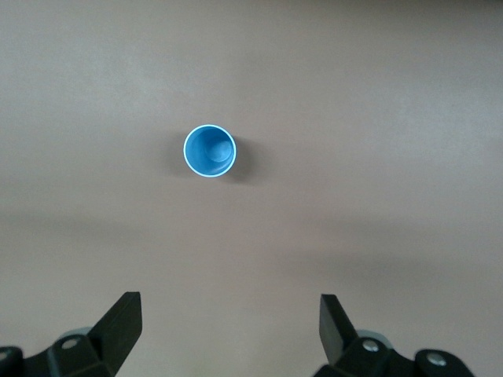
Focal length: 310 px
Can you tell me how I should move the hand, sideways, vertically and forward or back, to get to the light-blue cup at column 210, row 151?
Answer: The fingertips need to go 64mm left, 84mm up and 403mm forward.
